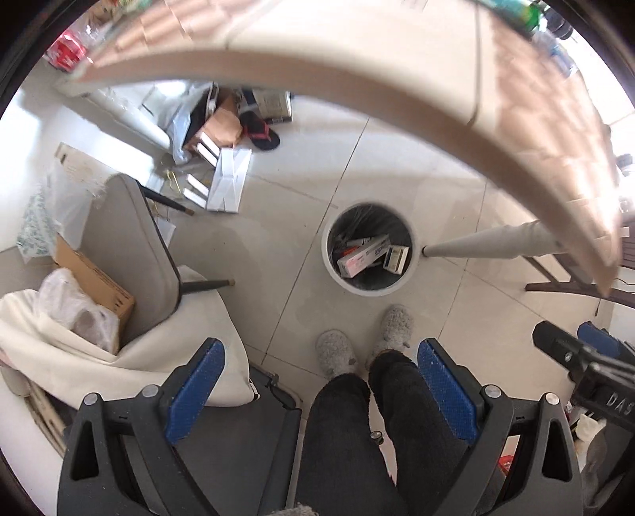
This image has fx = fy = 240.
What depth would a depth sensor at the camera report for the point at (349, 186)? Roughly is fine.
It's 85 centimeters away.
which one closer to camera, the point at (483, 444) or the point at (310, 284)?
Going with the point at (483, 444).
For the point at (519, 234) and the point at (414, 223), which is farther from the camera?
It's the point at (414, 223).
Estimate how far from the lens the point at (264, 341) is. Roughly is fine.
I'd estimate 84 centimeters.
